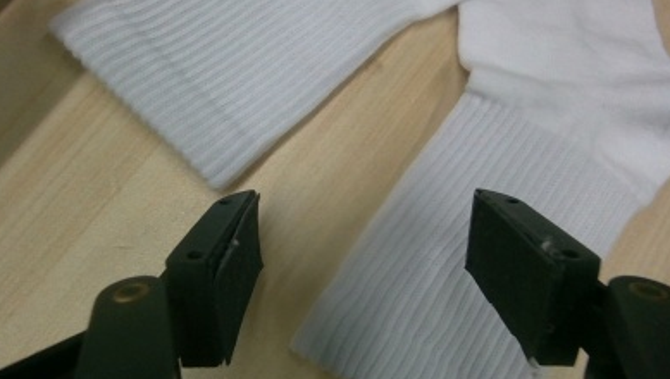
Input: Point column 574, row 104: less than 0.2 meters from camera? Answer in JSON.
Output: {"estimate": true}
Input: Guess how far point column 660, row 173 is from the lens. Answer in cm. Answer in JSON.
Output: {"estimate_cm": 14.2}
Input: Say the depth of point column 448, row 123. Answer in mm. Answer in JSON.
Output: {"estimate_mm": 133}
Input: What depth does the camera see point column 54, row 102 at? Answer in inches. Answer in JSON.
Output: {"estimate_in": 4.5}
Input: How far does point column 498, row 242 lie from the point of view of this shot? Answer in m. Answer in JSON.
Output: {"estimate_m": 0.085}
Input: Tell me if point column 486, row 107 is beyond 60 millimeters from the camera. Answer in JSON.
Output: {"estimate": true}
